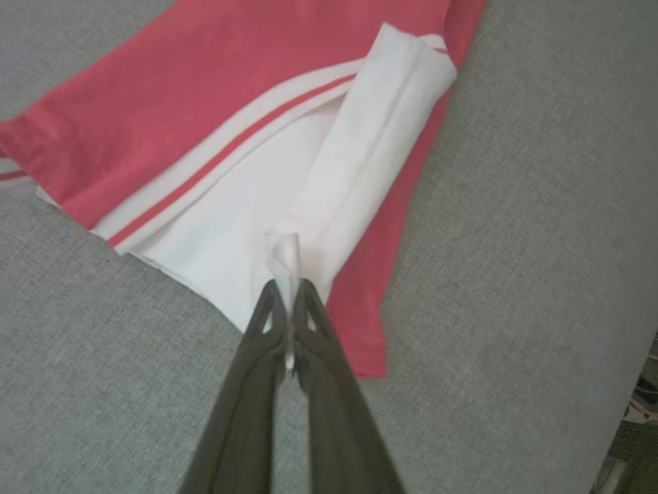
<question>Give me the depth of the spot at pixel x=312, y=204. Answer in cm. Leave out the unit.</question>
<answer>13.4</answer>
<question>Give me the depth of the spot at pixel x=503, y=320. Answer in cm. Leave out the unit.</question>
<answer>17.1</answer>
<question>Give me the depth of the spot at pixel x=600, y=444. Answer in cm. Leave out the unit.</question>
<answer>17.3</answer>
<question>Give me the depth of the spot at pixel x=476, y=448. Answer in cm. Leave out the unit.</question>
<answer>15.5</answer>
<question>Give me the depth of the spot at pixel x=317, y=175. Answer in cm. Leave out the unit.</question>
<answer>13.7</answer>
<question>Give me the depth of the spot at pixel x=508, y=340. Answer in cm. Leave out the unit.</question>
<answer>16.9</answer>
